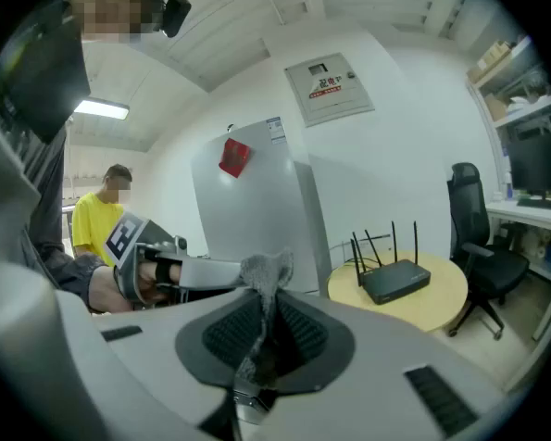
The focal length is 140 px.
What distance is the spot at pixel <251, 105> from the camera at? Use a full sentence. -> The estimated depth of the spot at pixel <251, 105> from the camera is 121.3 centimeters.
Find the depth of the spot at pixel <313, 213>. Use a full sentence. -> The spot at pixel <313, 213> sits 100.7 centimeters from the camera.
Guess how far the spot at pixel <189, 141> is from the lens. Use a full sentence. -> The image puts the spot at pixel <189, 141> at a depth of 152.7 centimeters.
